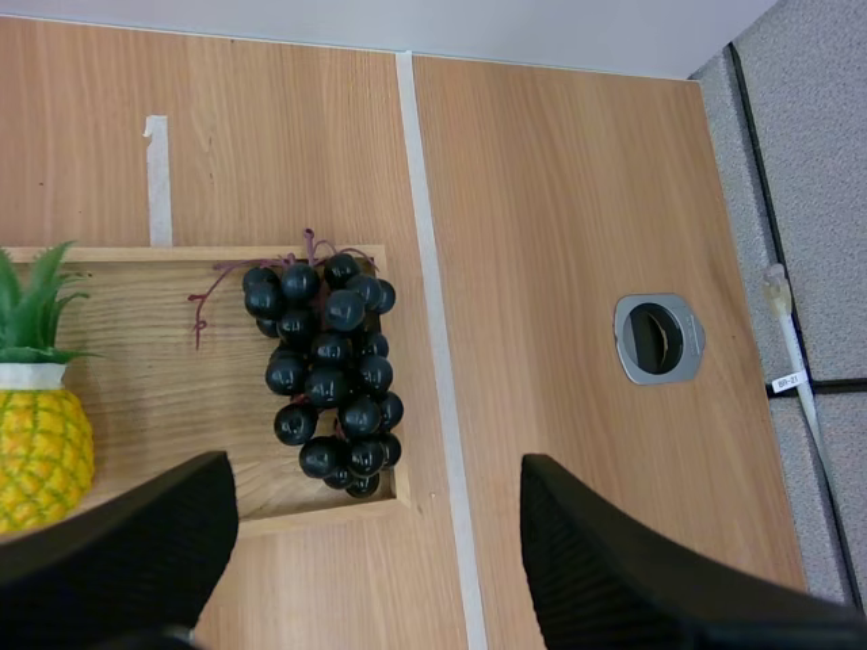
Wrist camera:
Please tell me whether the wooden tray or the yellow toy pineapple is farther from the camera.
The wooden tray sits farther back.

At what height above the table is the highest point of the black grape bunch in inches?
Its top is 2.8 in up.

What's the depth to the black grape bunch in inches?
That's 10.2 in.

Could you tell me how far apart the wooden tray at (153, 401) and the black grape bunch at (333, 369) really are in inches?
Straight line: 4.4 in.

